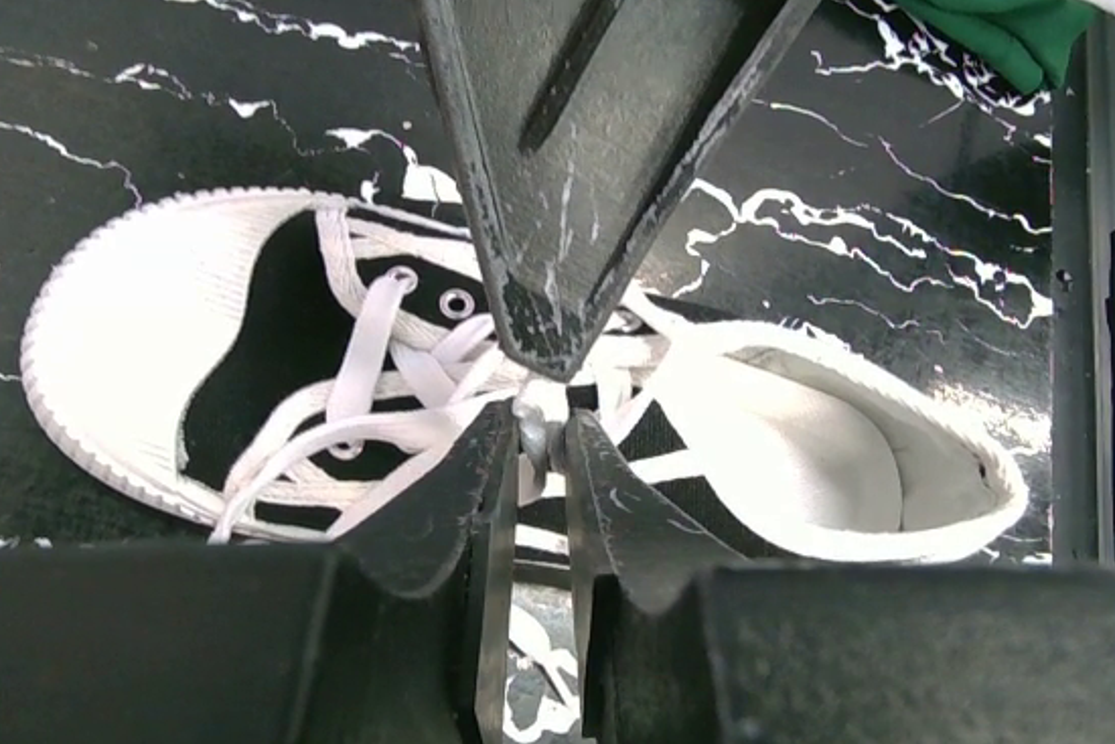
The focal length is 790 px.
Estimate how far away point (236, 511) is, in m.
0.181
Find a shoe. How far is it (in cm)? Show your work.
Location: (258, 359)
Opposite edges: (22, 357), (906, 386)
Apparent span = √((906 - 22)² + (386 - 357)²) = 884 px
Physical span ≈ 21.0 cm
Depth = focal length × physical span / apparent span = 790 × 21.0 / 884 = 18.8 cm
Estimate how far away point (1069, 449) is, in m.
0.307
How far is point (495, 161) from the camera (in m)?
0.112
